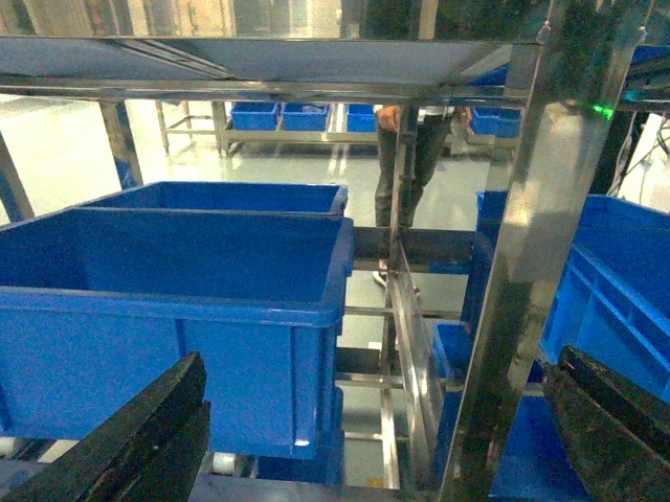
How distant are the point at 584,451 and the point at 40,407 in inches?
19.65

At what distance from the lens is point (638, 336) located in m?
0.377

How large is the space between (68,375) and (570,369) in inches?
17.55

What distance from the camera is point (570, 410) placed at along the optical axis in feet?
0.305

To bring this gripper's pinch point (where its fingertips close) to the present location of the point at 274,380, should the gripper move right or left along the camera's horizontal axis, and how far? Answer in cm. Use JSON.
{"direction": "left", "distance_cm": 7.1}

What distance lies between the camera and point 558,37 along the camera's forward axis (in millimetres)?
161

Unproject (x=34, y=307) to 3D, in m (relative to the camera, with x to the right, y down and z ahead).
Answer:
(-0.253, 0.038, 0.345)

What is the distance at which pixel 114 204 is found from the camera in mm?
815

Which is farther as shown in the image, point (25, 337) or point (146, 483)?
point (25, 337)

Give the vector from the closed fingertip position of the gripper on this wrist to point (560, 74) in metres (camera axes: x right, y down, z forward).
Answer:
(0.077, -0.097, 0.066)

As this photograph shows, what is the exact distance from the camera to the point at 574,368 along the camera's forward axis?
0.304 feet

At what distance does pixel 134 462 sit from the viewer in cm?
7.1

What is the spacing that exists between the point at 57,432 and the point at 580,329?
57.8 cm

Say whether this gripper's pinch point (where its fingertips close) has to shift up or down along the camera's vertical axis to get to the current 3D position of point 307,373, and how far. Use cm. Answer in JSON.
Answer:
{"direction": "down", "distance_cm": 8.0}

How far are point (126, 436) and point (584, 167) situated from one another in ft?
0.653

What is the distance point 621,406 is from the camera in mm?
79

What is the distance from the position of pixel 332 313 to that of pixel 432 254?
0.761 metres

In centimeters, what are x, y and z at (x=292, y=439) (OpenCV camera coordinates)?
(-4.9, 17.3, 40.9)

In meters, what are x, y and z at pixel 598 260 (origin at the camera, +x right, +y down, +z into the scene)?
(0.278, -0.001, 0.460)

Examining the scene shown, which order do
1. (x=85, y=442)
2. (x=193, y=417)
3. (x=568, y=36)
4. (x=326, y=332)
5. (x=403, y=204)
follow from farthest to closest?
(x=403, y=204), (x=326, y=332), (x=568, y=36), (x=193, y=417), (x=85, y=442)

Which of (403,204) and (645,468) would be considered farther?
(403,204)

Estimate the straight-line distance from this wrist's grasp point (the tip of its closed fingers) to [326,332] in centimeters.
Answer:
27.5

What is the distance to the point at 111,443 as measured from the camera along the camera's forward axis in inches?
2.73

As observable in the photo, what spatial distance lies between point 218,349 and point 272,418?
0.090 meters

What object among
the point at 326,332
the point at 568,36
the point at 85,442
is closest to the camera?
the point at 85,442

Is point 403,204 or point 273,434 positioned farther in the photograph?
point 403,204

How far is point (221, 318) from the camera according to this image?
0.335 meters
